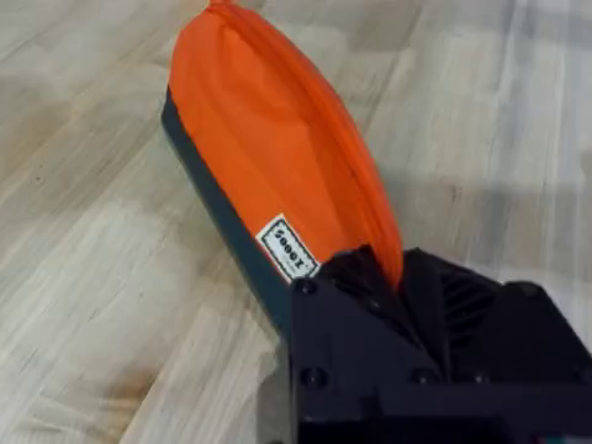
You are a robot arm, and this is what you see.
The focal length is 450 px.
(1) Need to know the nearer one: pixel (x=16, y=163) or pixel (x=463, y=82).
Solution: Pixel (x=16, y=163)
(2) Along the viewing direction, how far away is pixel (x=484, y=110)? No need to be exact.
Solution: 38cm
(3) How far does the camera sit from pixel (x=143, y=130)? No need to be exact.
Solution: 31cm
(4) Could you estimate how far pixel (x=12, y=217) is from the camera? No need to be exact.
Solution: 26cm
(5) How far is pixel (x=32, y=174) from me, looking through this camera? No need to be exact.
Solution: 28cm
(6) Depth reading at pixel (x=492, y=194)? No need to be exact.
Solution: 33cm
